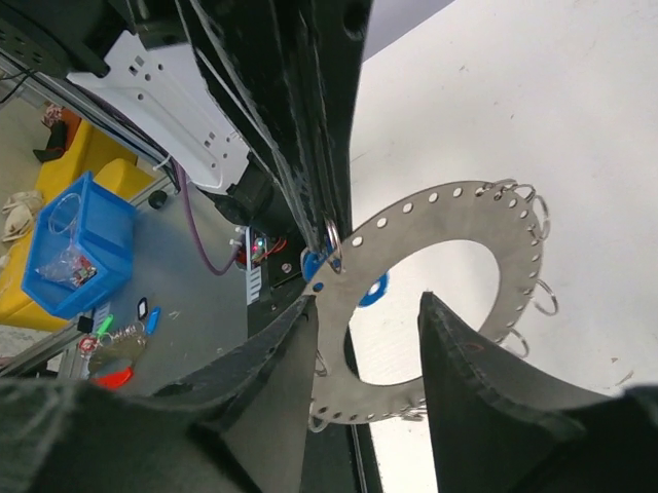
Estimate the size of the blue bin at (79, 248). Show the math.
Actual span ≈ 24.2 cm
Edges: (39, 303), (121, 200)
Span in pixels = √((121 − 39)² + (303 − 200)²) = 132 px
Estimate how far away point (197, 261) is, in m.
0.734
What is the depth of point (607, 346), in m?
0.369
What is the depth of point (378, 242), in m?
0.165
